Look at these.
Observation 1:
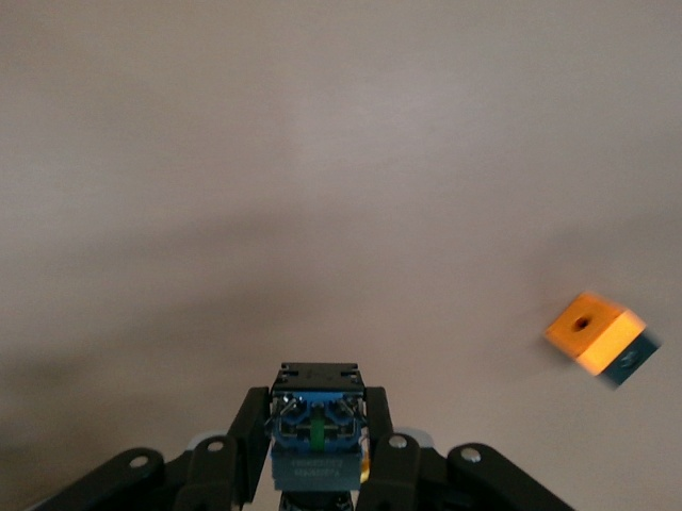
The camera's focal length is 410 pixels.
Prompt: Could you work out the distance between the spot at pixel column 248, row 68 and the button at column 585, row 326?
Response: In the real scene, the spot at pixel column 248, row 68 and the button at column 585, row 326 are separated by 48.2 cm, point to point.

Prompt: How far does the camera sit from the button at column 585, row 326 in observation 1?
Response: The button at column 585, row 326 in observation 1 appears at a camera distance of 48.5 cm.

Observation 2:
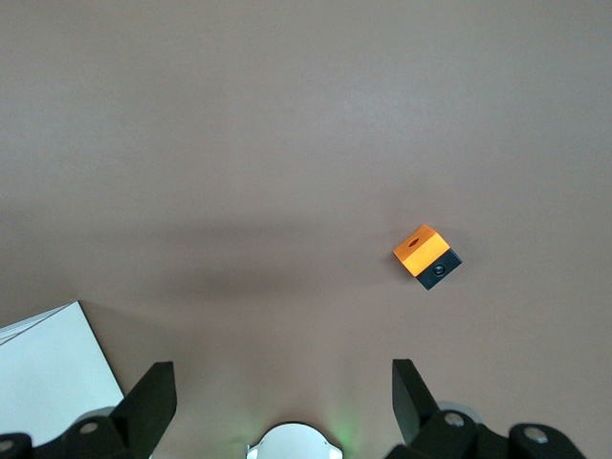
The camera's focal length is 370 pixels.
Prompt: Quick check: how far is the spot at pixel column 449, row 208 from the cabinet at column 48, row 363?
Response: The cabinet at column 48, row 363 lies at a distance from the spot at pixel column 449, row 208 of about 69.1 cm.

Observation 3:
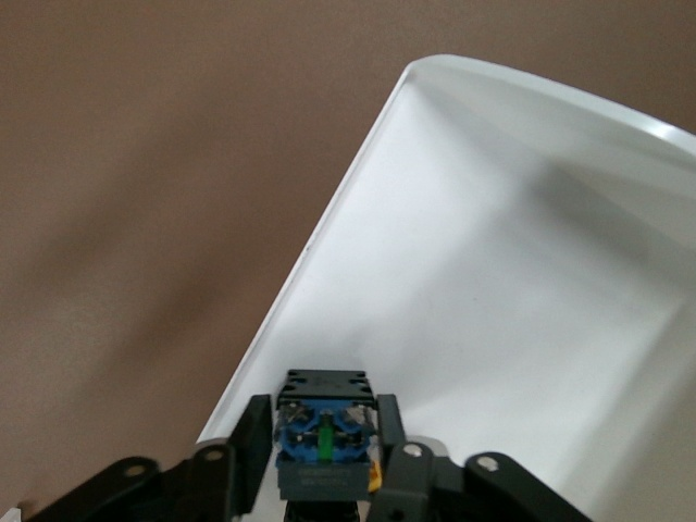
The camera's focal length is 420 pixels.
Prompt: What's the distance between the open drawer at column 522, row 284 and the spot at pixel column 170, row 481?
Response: The distance separating the open drawer at column 522, row 284 and the spot at pixel column 170, row 481 is roughly 15.0 cm.

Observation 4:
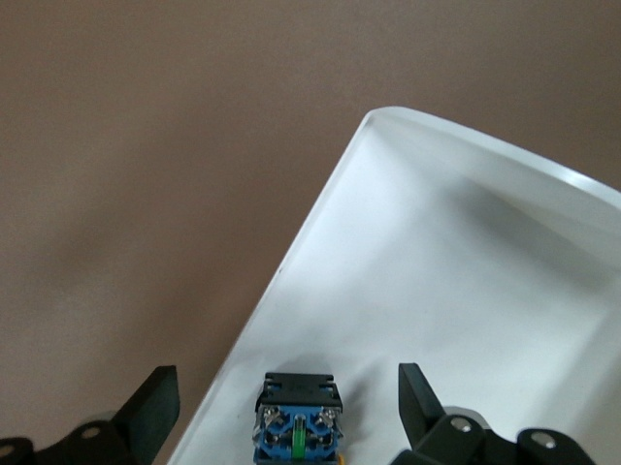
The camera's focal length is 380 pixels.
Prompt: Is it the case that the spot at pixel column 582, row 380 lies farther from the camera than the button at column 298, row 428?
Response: yes

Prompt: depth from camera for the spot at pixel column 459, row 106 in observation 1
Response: The spot at pixel column 459, row 106 in observation 1 sits 45.6 cm from the camera.

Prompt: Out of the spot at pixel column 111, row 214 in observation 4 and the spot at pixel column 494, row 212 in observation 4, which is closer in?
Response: Comparing the spot at pixel column 111, row 214 in observation 4 with the spot at pixel column 494, row 212 in observation 4, the nearer to the camera is the spot at pixel column 494, row 212 in observation 4.

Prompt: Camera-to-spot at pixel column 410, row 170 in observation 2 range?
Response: The camera is separated from the spot at pixel column 410, row 170 in observation 2 by 61.5 cm.

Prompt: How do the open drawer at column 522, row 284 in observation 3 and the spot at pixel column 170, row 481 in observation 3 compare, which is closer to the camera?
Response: Checking the open drawer at column 522, row 284 in observation 3 against the spot at pixel column 170, row 481 in observation 3, the one with less depth is the spot at pixel column 170, row 481 in observation 3.

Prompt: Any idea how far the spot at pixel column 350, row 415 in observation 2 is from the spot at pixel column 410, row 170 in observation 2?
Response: The distance separating the spot at pixel column 350, row 415 in observation 2 and the spot at pixel column 410, row 170 in observation 2 is roughly 47.4 cm.

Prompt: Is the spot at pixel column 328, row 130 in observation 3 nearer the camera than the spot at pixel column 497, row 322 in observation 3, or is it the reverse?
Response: Between the spot at pixel column 497, row 322 in observation 3 and the spot at pixel column 328, row 130 in observation 3, the nearer to the camera turns out to be the spot at pixel column 497, row 322 in observation 3.

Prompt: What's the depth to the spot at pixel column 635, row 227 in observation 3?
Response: The spot at pixel column 635, row 227 in observation 3 sits 16.7 cm from the camera.

